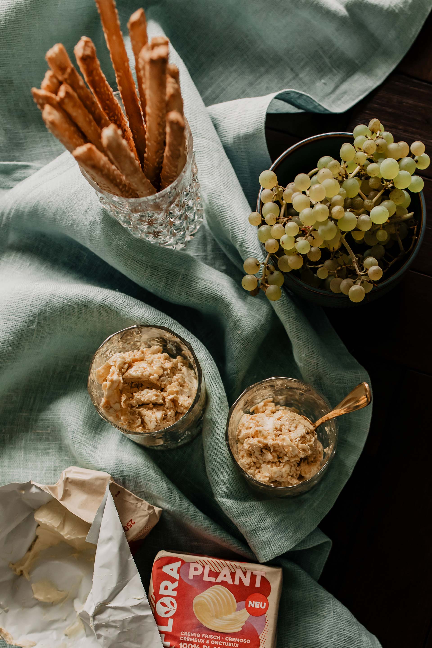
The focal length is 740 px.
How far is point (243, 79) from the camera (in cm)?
61.6
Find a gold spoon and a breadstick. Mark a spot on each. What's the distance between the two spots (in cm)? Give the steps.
Gold spoon: at (348, 403), depth ≈ 52.0 cm
Breadstick: at (155, 107), depth ≈ 43.0 cm
Offset across the image ≈ 22.2 cm
Depth offset = 52.0 − 43.0 = 9.0 cm
Total distance = √(offset across the image² + depth offset²) = √(22.2² + 9.0²) = 24.0 cm
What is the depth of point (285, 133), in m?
0.606
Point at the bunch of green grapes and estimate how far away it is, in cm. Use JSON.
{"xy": [338, 217], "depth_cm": 48.2}
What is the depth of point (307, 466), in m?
0.528
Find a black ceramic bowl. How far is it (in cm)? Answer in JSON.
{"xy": [303, 165], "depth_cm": 54.7}
